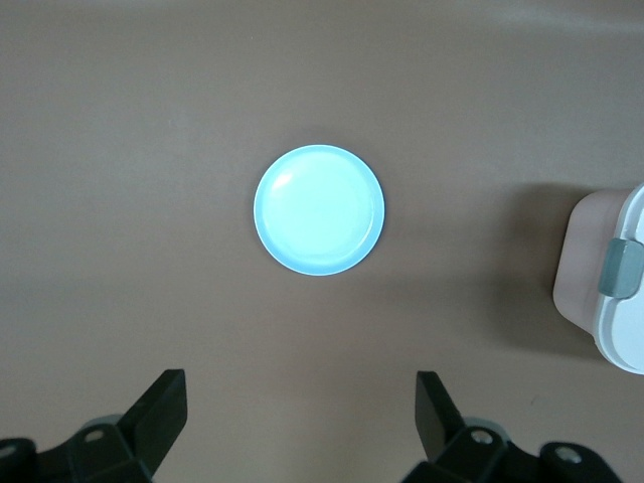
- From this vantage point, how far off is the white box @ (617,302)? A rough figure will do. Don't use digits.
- Forty-four centimetres
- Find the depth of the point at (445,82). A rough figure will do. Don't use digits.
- Fifty-five centimetres
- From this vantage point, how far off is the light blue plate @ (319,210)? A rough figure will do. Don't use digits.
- Fifty-seven centimetres
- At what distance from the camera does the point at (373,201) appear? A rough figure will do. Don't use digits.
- Fifty-six centimetres
